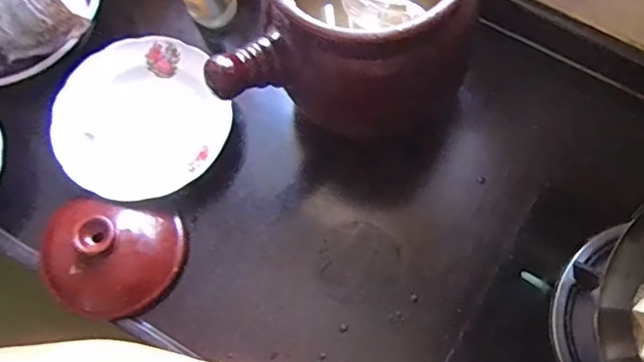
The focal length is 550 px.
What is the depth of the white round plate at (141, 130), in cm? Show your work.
Endpoints: (49, 119), (234, 119)
Physical span ~ 20.9 cm
Span in pixels = 234 - 49 = 185 px
Depth = focal length * physical span / span in pixels = 550 * 20.9 / 185 = 62.1 cm
